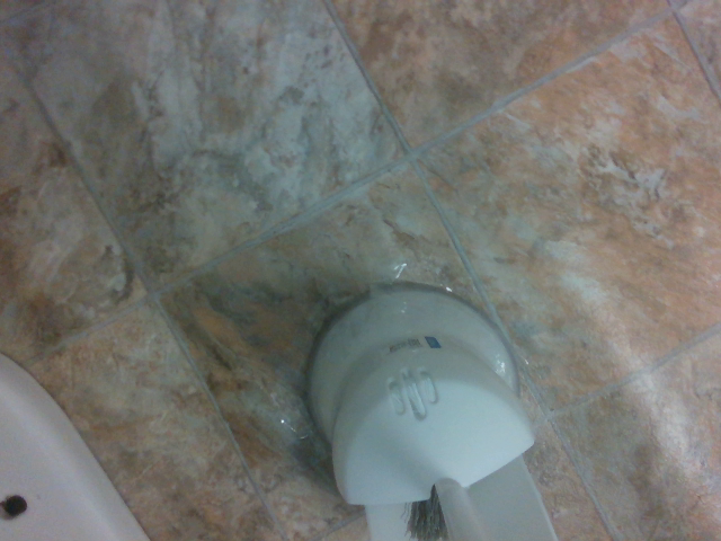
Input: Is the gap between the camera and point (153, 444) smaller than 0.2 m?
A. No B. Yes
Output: A
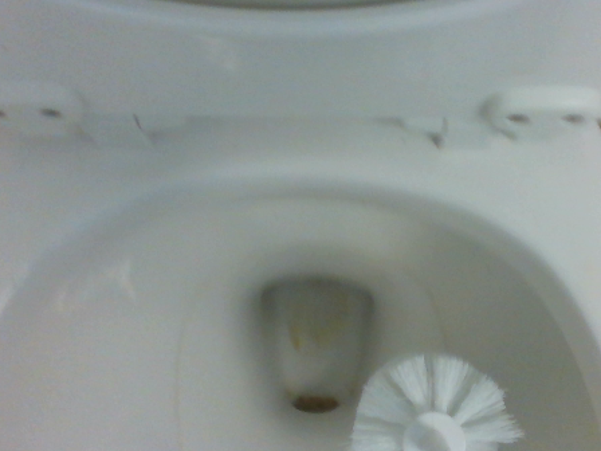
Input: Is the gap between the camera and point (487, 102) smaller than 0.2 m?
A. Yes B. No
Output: B
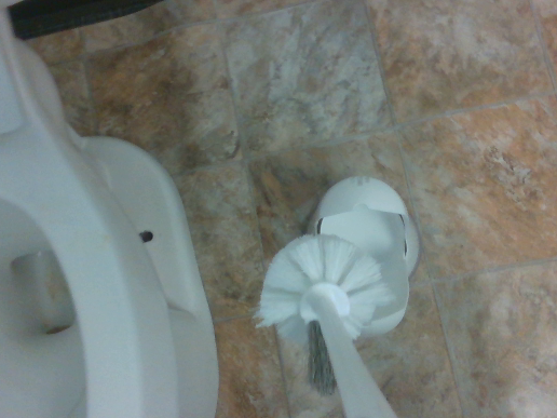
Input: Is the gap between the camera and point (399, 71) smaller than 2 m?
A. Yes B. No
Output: A
